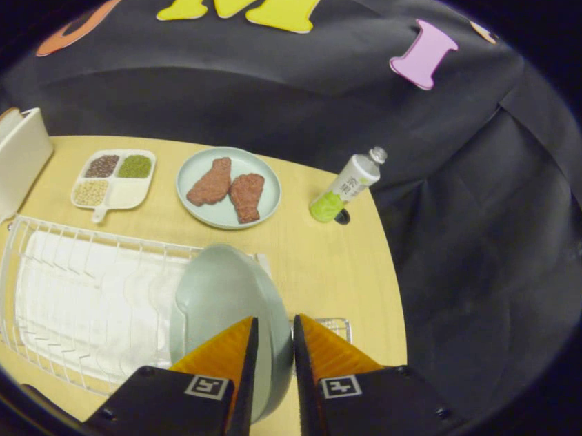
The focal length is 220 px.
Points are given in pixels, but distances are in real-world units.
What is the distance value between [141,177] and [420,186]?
969mm

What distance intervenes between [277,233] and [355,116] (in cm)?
43.5

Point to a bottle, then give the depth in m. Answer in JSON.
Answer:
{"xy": [347, 186], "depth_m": 0.398}

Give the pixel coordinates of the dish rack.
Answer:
(57, 302)

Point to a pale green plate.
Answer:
[226, 302]

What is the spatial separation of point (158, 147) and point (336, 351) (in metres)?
0.572

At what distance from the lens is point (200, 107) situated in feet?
1.498

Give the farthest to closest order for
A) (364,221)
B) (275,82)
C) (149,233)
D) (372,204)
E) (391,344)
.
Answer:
(372,204) > (364,221) > (275,82) > (391,344) > (149,233)

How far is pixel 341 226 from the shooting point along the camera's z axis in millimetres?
530

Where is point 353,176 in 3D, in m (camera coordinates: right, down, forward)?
(0.110, -0.084, 0.376)

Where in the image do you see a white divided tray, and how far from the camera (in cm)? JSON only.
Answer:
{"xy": [114, 178], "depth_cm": 34.0}

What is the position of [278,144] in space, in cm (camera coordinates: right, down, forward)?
(-3.4, -24.7, 61.4)

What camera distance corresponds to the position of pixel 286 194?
0.515 meters

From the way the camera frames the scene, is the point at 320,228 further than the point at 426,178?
No

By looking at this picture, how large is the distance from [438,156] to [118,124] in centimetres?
105.8

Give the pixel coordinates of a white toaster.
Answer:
[9,161]

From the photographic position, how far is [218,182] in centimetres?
42.5

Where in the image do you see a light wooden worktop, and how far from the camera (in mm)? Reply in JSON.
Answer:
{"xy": [327, 268], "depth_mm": 443}

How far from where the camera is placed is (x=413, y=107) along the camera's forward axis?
20.02 inches

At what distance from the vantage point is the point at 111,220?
0.302 metres

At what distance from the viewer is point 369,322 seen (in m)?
0.404

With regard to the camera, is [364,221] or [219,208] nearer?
[219,208]

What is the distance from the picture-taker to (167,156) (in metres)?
0.445
